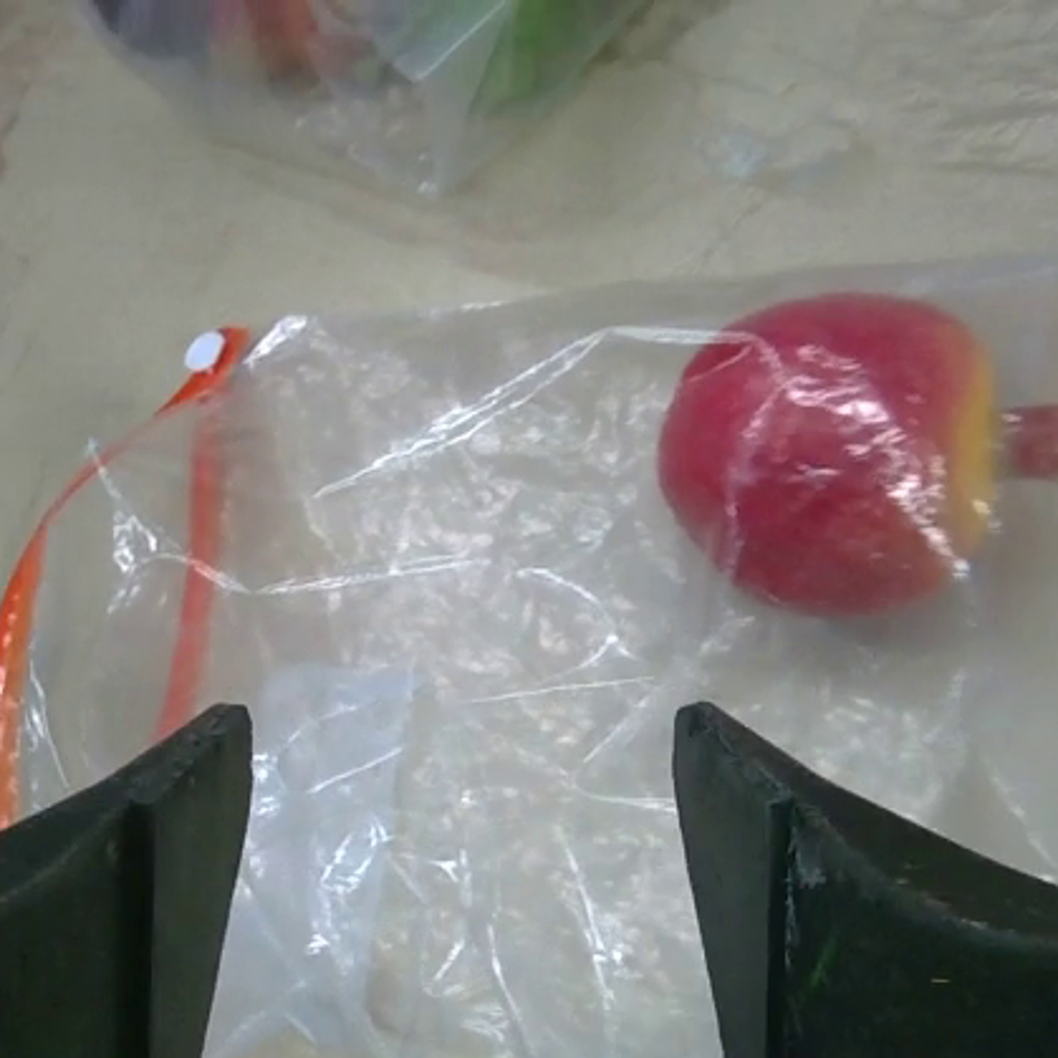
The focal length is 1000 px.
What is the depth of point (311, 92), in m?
0.34
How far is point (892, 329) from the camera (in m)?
0.20
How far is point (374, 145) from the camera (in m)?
0.31
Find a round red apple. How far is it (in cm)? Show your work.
Position in the image: (832, 443)
Edges: (660, 454), (1001, 454)
Size in the image = 1001 - 660 = 341 px
True size ≈ 6.9 cm
Distance = focal length × true size / size in the image = 1000 × 6.9 / 341 = 20.2 cm
